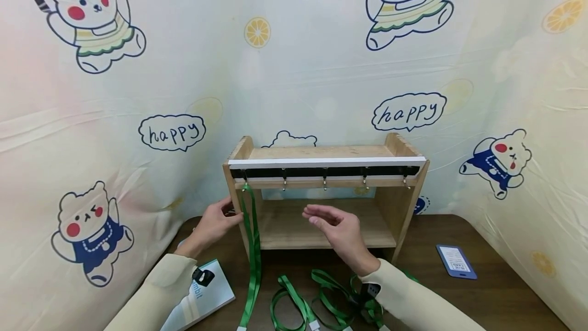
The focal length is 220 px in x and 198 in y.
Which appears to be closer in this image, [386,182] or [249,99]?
[386,182]

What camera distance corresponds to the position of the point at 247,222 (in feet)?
1.575

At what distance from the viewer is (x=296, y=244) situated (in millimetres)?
558

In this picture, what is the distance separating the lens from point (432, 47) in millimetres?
463

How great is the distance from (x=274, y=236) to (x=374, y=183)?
12.29 inches

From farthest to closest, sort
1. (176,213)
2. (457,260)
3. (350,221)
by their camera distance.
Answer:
(176,213), (457,260), (350,221)

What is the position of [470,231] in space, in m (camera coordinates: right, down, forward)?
(0.581, 0.253, 0.747)

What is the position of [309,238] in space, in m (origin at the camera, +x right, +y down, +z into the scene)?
(0.021, 0.214, 0.569)

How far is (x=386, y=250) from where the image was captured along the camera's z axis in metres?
0.638

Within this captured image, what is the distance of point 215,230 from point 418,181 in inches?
16.65

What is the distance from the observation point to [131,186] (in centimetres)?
58.5

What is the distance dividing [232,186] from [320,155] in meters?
0.240

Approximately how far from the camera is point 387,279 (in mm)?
346

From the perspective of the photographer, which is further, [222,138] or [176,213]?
[176,213]

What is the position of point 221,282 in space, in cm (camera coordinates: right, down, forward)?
(-21.3, 34.2, 56.8)

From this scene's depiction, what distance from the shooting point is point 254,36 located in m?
0.484

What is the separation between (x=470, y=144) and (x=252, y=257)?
0.697 metres

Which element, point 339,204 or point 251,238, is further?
point 339,204

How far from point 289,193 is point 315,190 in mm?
89

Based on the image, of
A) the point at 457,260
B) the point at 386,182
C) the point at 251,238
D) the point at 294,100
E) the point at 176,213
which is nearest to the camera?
the point at 386,182

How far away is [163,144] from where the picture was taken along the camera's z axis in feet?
1.871

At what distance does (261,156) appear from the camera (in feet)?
1.787

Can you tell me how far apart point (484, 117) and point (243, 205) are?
0.663 meters
